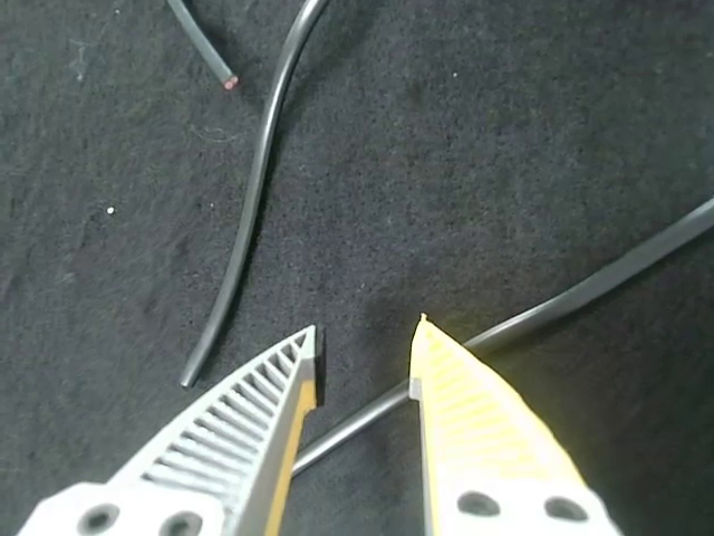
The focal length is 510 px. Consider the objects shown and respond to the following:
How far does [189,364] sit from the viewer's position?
15.1 centimetres

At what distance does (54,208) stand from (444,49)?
13.2cm

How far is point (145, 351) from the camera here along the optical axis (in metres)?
0.16

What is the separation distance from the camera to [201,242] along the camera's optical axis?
0.497 feet

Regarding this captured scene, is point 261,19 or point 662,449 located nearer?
point 662,449

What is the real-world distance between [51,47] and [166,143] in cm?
5.8

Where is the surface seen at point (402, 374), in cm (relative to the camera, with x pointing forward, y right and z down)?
(13.2, 1.5, 2.9)

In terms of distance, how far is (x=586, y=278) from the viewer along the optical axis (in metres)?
0.12

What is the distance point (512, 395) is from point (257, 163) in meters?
0.09

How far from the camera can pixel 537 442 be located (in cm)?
8.2

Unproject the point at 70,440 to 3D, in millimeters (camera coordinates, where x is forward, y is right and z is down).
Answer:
(164, -88, 58)

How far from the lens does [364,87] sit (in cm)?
13.7

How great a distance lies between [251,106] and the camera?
0.15 m

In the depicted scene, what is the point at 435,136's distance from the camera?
0.13 meters

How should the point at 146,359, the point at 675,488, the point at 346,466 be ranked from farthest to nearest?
the point at 146,359 → the point at 346,466 → the point at 675,488

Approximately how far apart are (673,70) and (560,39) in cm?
2.6

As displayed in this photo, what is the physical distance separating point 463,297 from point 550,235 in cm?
2.5

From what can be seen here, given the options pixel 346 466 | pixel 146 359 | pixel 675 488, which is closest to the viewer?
pixel 675 488

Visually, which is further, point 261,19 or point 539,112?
point 261,19

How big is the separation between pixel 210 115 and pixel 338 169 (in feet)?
0.14

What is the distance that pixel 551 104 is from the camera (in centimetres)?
12.3

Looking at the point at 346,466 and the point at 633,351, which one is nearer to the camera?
the point at 633,351

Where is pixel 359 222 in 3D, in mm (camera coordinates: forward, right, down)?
(137, 4, -10)
